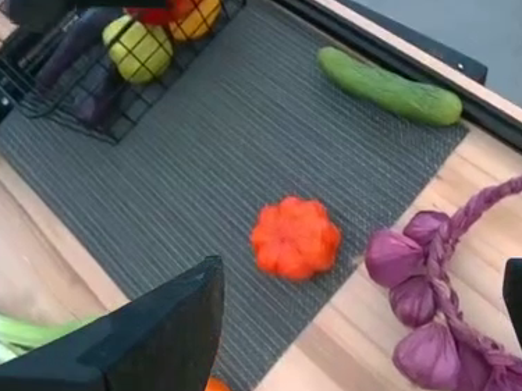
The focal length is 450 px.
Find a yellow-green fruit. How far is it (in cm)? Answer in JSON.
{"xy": [139, 50], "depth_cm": 50.6}
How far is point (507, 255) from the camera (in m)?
0.408
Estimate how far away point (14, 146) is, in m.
0.566
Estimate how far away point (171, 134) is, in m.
0.525
